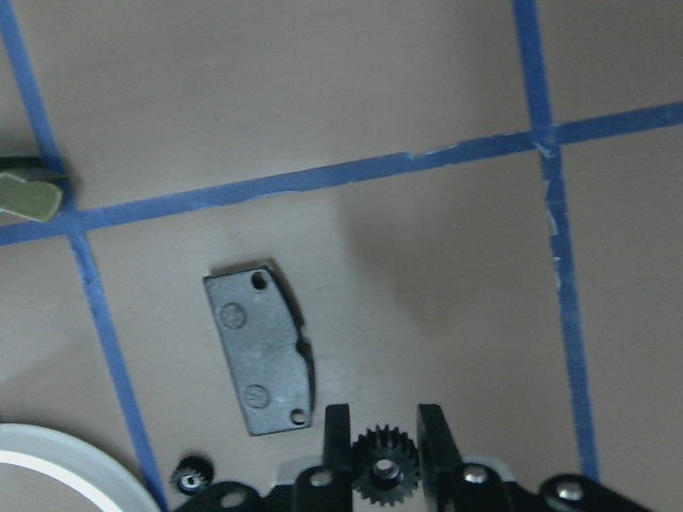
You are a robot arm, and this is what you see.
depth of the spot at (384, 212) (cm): 23.6
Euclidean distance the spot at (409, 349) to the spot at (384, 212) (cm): 7.0
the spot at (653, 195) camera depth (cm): 22.7
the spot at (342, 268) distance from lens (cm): 24.2
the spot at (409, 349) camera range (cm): 24.9
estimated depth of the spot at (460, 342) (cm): 24.7
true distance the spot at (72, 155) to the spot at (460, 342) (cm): 21.0
